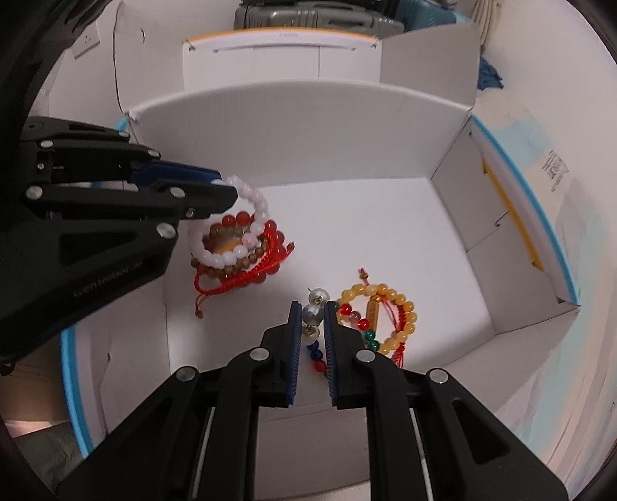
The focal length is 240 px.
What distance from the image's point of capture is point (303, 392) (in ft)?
0.537

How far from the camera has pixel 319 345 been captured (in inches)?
7.05

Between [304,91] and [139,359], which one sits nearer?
[139,359]

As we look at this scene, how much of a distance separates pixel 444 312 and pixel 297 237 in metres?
0.164

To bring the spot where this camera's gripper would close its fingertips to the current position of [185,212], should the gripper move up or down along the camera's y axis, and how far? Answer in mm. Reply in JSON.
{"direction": "up", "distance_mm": 54}

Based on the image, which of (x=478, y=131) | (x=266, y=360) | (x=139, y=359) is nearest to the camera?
(x=266, y=360)

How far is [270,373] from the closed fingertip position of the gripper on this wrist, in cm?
6.3

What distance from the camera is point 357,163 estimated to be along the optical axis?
0.795 ft

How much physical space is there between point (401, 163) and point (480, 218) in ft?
0.365

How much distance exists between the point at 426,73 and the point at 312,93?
0.207 meters

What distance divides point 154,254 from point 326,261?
165 mm

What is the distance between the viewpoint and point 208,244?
0.194 meters

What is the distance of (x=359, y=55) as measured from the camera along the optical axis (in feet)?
1.003

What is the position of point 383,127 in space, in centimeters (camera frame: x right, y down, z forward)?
(6.6, -12.0, 20.2)

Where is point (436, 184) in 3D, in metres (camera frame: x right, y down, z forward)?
(0.159, -0.088, 0.274)

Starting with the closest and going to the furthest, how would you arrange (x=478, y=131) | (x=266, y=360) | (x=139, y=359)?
(x=266, y=360)
(x=139, y=359)
(x=478, y=131)

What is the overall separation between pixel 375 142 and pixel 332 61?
230mm

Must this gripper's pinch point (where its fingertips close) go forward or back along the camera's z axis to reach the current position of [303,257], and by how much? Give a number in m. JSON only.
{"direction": "forward", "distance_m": 0.084}

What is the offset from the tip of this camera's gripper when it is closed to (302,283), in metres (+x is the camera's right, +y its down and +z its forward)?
(-0.012, -0.008, 0.074)

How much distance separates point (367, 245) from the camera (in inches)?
8.97

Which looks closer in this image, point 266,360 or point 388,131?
point 266,360

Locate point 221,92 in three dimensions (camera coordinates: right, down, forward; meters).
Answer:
(-0.069, -0.118, 0.137)

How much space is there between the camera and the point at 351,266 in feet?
0.708

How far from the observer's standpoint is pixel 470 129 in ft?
0.636

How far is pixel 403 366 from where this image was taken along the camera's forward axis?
180 millimetres

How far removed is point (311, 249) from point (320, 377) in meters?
0.113

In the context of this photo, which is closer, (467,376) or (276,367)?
(276,367)
